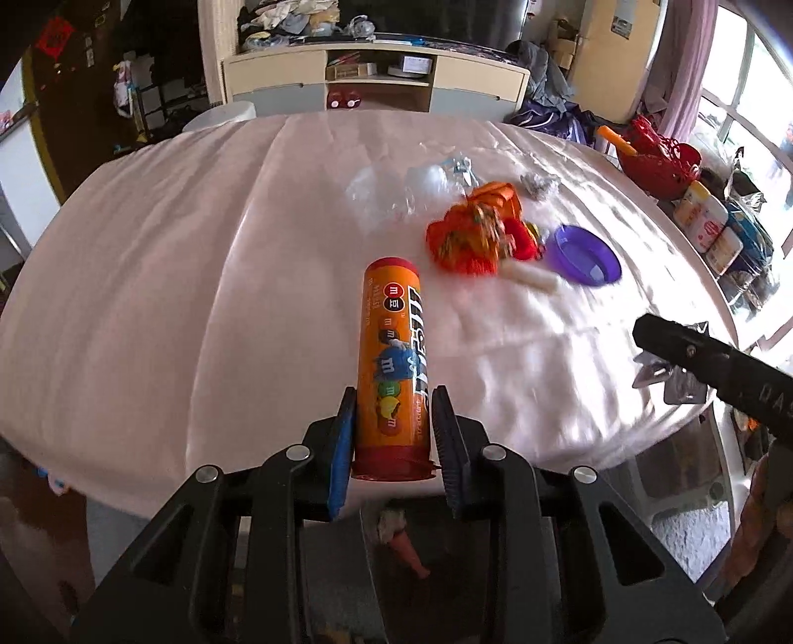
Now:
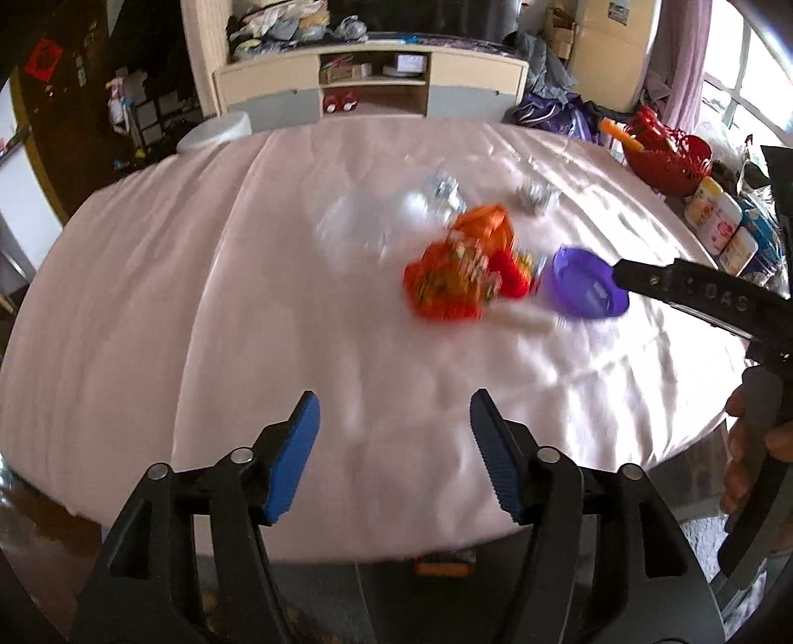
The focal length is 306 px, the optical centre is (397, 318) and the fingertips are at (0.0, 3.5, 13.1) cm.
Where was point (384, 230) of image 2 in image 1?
[408, 195]
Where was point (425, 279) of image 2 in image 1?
[449, 235]
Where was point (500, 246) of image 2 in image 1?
[511, 215]
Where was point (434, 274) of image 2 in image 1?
[458, 232]
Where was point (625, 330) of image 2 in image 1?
[619, 299]
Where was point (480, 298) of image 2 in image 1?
[498, 255]
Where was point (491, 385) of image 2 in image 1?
[506, 329]
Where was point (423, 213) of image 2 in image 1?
[443, 184]
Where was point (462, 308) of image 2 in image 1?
[481, 263]
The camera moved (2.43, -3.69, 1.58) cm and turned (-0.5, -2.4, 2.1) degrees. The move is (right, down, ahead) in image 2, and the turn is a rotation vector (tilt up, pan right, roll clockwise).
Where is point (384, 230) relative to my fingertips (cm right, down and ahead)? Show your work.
In image 1: (408, 195)
Lens distortion: too large to triangulate
Estimated depth ≈ 24.3 cm
Right of the camera ≈ -1.0 cm
Down from the camera ≈ -7.3 cm
From the fingertips = (right, down, depth) - fingertips = (-1.0, -7.3, 24.3) - (0.0, 3.5, 13.1) = (-1.0, -10.8, 11.2) cm
Is that point where the fingertips would close? no
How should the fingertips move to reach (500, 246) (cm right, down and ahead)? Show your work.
In image 1: (511, 215)
Lens distortion: too large to triangulate
Estimated depth ≈ 20.4 cm
Right of the camera ≈ 7.3 cm
Down from the camera ≈ -5.1 cm
From the fingertips = (right, down, depth) - fingertips = (7.3, -5.1, 20.4) - (0.0, 3.5, 13.1) = (7.3, -8.6, 7.3) cm
Is that point where the fingertips would close? no
